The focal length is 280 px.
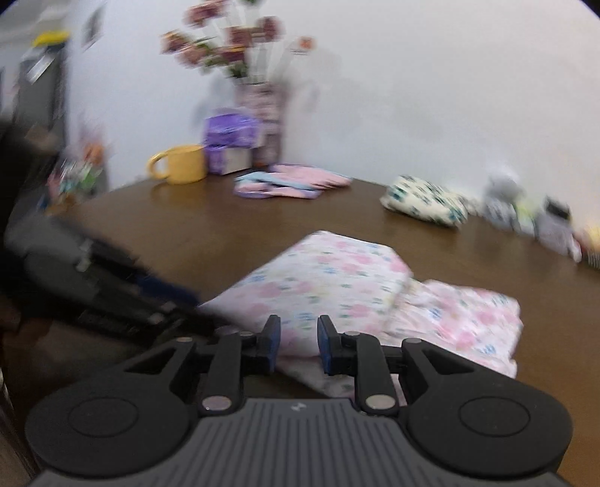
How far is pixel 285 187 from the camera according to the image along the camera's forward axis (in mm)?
552

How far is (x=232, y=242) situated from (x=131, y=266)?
0.574 feet

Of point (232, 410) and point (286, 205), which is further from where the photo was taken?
point (286, 205)

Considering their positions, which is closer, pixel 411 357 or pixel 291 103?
pixel 411 357

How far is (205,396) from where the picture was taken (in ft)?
0.189

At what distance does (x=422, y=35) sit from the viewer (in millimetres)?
481

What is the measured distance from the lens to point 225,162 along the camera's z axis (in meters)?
0.638

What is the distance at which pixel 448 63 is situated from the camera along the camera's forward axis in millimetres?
485

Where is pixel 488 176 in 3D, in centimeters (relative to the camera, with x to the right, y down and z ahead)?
(45.7, -19.0, 55.3)

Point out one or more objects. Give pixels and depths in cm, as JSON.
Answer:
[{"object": "brown wooden table", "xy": [225, 232], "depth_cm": 37.7}, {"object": "yellow mug", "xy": [180, 163], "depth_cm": 56.9}]

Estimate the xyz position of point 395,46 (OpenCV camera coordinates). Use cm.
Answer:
(23.9, -52.1, 53.0)

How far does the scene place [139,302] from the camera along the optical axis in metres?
0.143

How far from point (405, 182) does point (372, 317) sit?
0.388 metres

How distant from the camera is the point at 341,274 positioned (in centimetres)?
23.7

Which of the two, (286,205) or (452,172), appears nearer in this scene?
(286,205)

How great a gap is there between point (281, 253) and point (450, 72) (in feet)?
1.968

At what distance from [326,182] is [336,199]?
0.222 feet

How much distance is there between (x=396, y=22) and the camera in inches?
19.47
